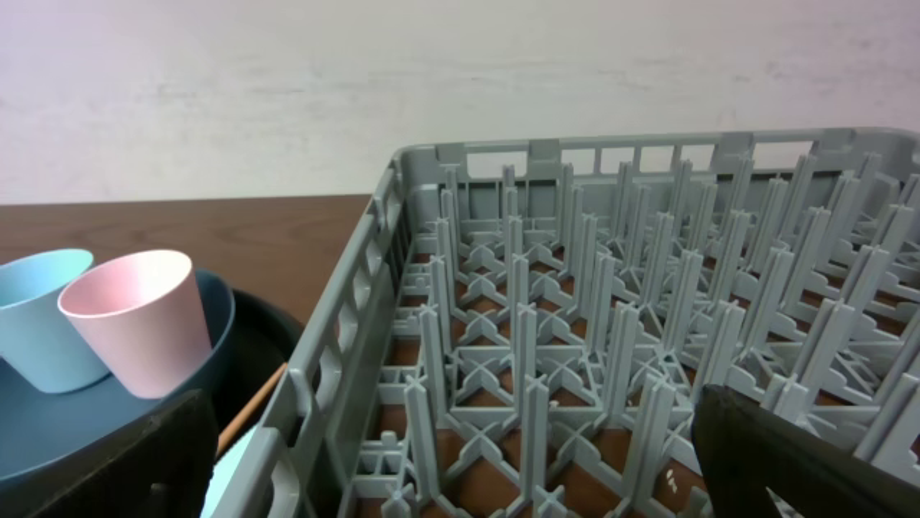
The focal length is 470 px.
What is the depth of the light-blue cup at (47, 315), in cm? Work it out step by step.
True size ≈ 10.1 cm
Edge pixels: (40, 253), (57, 392)
Apparent size = √((57 - 40)² + (392 - 253)²) = 140 px
Distance = focal length × true size / apparent size = 470 × 10.1 / 140 = 33.9 cm
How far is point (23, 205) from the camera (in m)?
0.673
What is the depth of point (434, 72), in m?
0.544
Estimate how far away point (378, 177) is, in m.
0.616
